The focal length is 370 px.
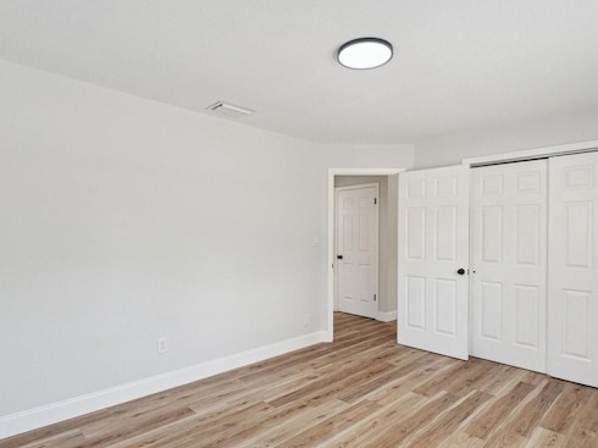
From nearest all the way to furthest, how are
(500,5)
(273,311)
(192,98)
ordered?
1. (500,5)
2. (192,98)
3. (273,311)

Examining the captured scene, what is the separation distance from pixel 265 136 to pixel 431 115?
68.0 inches

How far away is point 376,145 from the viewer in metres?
4.57

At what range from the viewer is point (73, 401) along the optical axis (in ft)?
9.01

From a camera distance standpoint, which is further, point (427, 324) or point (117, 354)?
point (427, 324)

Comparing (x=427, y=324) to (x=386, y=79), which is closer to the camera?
(x=386, y=79)

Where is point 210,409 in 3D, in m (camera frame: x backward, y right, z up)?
(-2.85, -0.69, -1.45)

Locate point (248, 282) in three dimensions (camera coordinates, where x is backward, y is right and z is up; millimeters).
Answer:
(-3865, -528, -620)

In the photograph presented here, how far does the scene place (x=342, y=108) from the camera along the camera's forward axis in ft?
10.8

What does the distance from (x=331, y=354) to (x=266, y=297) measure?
98cm

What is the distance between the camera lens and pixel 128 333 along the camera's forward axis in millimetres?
3036

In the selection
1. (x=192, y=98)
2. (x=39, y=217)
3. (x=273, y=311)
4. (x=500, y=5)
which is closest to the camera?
(x=500, y=5)

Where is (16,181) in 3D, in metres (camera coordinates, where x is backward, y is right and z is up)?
(-2.57, -1.91, 0.29)

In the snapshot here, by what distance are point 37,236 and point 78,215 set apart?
0.29m

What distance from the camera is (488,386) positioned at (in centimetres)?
319

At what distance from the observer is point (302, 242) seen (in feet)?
14.5

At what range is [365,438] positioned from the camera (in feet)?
7.85

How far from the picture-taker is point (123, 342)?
9.86 feet

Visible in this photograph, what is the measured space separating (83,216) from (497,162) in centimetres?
390

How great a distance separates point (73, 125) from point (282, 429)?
2.68 meters

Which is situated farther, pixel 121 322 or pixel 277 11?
pixel 121 322

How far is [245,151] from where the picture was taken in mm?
3870

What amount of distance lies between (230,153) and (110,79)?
4.02 feet
